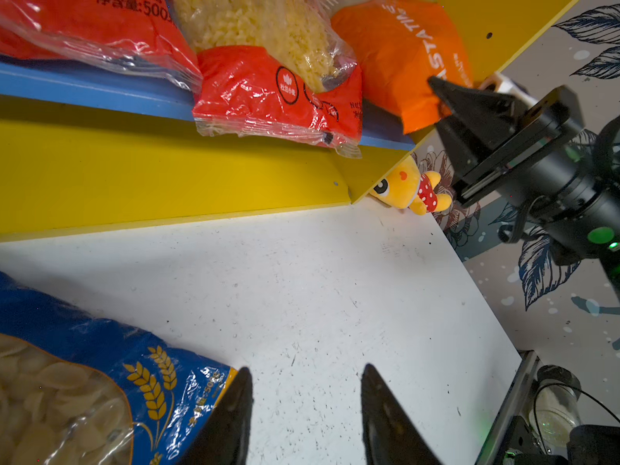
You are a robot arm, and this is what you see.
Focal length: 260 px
Depth estimate for the blue-orange bag near <56, 321>, please. Tell me briefly.
=> 0.160 metres, roughly.
Depth estimate for the spot at <10, 434>, please. Tell me briefly.
=> 0.130 metres, roughly.
Depth estimate for the spot at <242, 49>, please. Tell me briefly.
=> 0.152 metres, roughly.
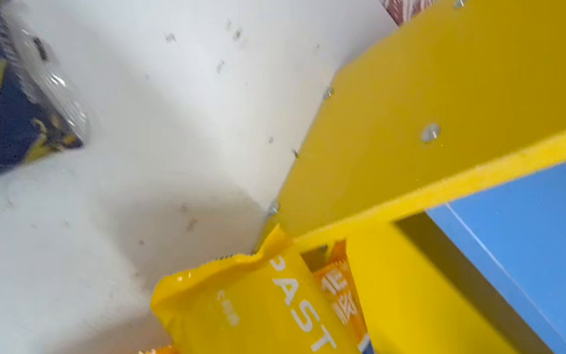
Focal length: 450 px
Depth estimate for the top PASTATIME pack near <266, 353>, please. Tell me briefly.
=> 0.202 metres, roughly.
Depth estimate for the spot at <342, 332>, please. Tell me briefly.
=> 0.216 metres, roughly.
Depth estimate for the spot at <161, 50>, please. Tell me briefly.
=> 0.306 metres, roughly.
